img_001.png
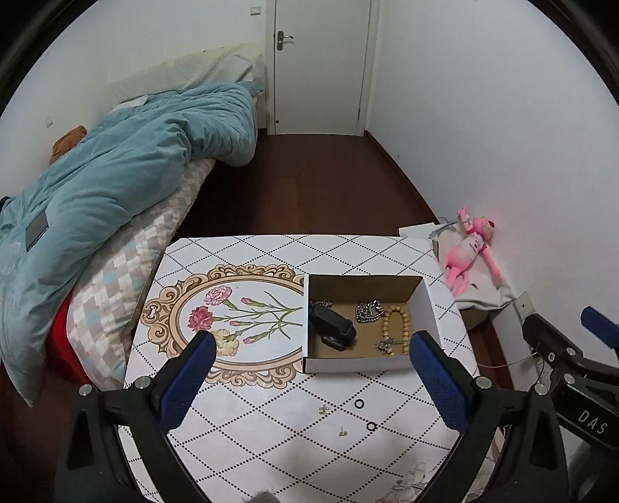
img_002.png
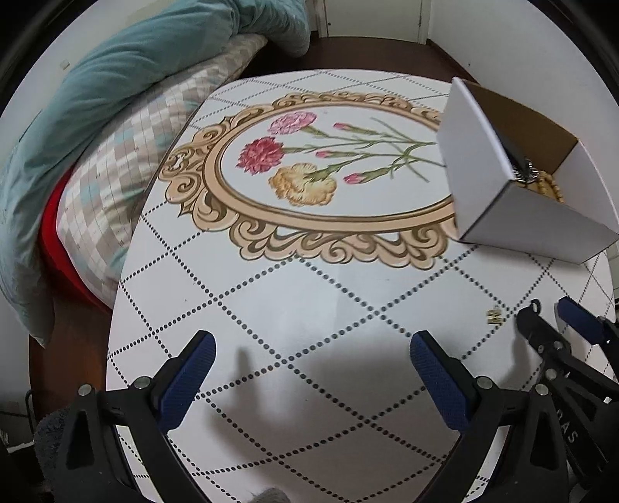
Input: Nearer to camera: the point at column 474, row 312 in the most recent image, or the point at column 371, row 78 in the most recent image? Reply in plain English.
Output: The point at column 474, row 312 in the most recent image, by the look of it.
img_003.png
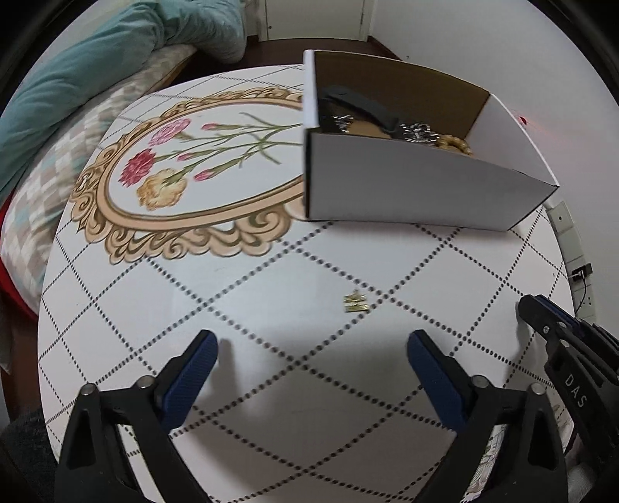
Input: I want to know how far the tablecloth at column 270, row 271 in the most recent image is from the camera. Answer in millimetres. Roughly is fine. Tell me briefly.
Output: It's 139mm away.
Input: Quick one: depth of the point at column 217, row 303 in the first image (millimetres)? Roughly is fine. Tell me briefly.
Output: About 364mm.
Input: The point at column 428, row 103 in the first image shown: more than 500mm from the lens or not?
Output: Yes
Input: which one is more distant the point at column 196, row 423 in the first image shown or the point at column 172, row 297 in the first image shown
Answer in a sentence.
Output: The point at column 172, row 297 in the first image shown is further.
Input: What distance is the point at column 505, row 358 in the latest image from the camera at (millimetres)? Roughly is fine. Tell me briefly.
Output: It's roughly 119mm from the lens.
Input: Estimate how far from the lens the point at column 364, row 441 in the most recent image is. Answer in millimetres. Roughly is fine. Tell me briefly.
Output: I'd say 104mm.
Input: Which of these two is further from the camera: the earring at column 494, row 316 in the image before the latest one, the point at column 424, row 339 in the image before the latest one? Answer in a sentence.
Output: It's the earring at column 494, row 316 in the image before the latest one.
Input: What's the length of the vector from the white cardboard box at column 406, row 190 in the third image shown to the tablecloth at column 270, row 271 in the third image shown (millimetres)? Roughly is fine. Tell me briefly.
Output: Close to 90mm.
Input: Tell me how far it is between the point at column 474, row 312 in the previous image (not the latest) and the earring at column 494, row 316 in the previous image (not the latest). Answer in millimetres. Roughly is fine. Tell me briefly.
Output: About 19mm, straight-line.
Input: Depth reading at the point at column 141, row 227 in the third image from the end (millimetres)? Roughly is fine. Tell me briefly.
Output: Somewhere near 444mm.
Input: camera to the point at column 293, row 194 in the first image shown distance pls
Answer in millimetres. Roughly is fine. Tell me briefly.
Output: Its depth is about 1339mm.
